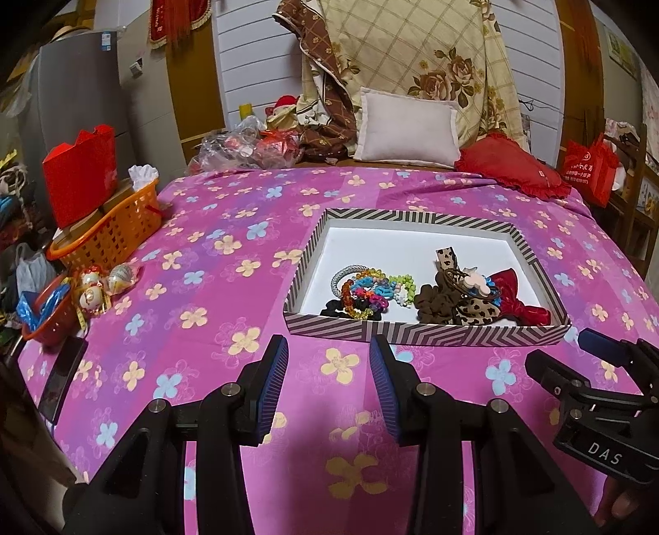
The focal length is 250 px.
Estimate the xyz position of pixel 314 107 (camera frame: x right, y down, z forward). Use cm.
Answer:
(-6.4, -69.1, 86.9)

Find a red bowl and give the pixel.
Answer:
[41,317]

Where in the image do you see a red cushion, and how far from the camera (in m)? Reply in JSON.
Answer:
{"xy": [511, 167], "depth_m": 0.583}

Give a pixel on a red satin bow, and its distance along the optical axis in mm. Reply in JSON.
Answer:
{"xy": [506, 289], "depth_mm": 254}

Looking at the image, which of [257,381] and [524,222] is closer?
[257,381]

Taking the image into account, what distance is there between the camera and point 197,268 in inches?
14.62

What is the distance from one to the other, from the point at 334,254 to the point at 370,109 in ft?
2.717

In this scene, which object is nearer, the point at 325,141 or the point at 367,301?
the point at 367,301

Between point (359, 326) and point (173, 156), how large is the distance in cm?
159.4

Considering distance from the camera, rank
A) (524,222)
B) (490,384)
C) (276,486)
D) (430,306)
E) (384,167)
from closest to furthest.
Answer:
(276,486) → (490,384) → (430,306) → (524,222) → (384,167)

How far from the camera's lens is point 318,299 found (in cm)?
30.0

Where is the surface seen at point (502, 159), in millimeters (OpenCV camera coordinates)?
(558, -379, 612)

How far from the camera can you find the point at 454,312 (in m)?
0.231

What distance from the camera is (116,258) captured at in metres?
0.392

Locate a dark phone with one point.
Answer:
(62,381)

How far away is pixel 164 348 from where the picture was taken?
0.254 m

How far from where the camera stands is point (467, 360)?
0.718ft

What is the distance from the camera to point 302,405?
204 mm

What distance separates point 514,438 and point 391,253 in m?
0.321

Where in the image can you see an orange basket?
(111, 231)

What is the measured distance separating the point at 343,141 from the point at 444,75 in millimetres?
545

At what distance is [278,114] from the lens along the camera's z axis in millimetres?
917

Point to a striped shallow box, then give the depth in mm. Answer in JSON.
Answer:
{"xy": [412, 332], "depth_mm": 224}
